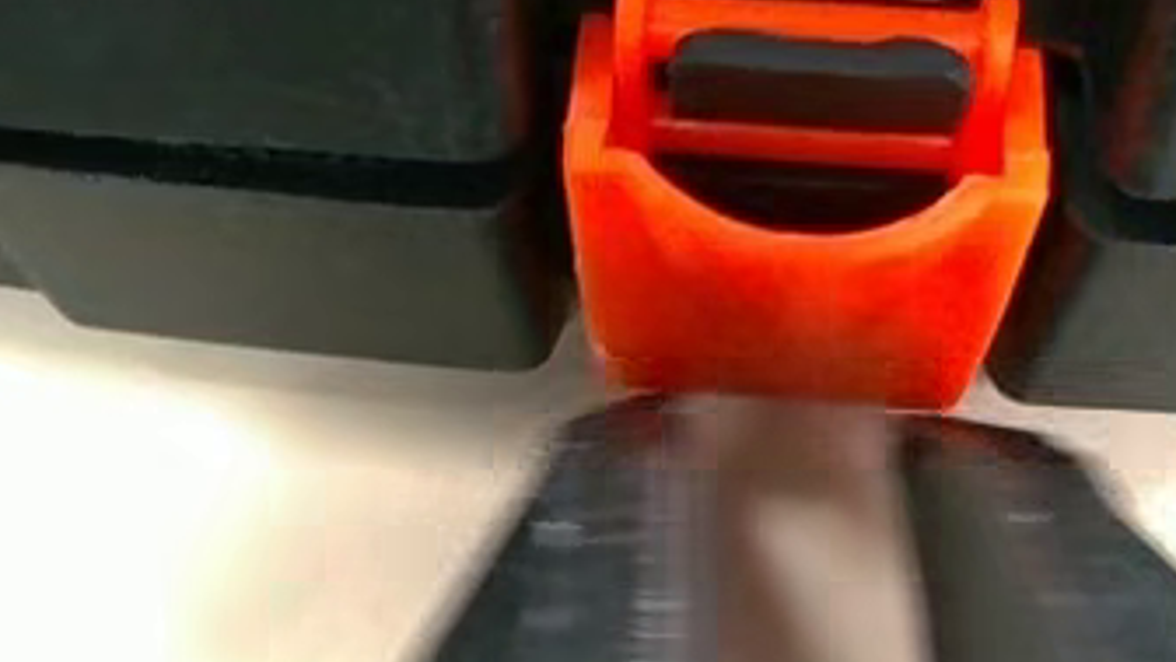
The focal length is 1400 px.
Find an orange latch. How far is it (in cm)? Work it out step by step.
Pixel: (712, 292)
Opposite edges: (565, 173), (1044, 205)
Size in pixels = sqrt((1044 - 565)^2 + (205 - 173)^2) = 480 px
Actual size ≈ 2.6 cm
Distance from the camera = focal length * actual size / size in pixels = 1400 * 2.6 / 480 = 7.6 cm
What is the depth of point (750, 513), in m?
0.110
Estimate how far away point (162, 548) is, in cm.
11.0
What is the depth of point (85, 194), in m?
0.085
